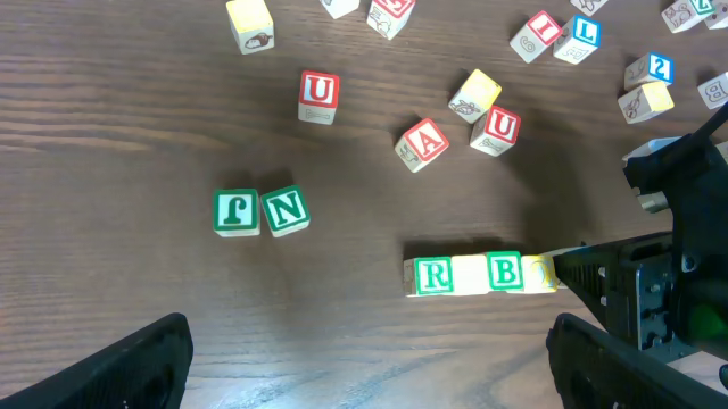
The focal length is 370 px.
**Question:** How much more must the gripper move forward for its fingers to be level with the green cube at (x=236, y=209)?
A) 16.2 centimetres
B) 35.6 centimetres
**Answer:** A

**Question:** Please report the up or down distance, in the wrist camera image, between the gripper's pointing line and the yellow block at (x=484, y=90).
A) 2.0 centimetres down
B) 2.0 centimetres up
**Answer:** B

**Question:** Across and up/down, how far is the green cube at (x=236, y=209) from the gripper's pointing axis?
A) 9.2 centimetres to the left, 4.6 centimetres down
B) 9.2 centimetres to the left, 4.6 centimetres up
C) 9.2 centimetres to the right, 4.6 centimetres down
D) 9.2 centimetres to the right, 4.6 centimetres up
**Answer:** A

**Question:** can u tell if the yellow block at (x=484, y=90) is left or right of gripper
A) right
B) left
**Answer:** A

